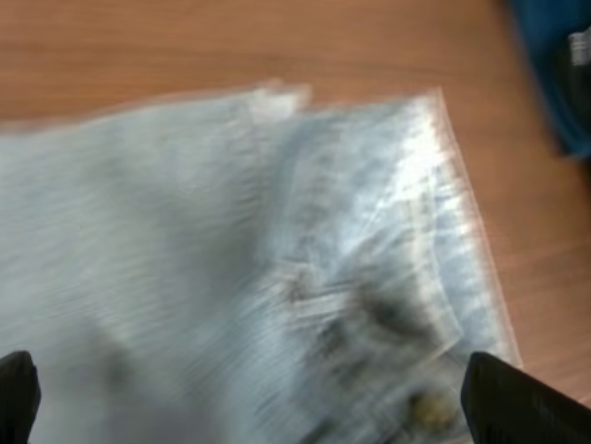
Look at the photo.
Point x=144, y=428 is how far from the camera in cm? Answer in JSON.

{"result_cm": 19.6}

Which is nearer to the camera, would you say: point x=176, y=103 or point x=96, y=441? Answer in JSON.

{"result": "point x=96, y=441"}

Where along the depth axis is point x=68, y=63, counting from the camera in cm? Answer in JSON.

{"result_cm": 19.8}

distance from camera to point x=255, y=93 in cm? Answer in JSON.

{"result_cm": 25.1}

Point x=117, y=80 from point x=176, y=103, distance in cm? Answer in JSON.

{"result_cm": 3.1}

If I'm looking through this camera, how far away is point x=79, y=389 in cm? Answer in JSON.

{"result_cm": 18.4}

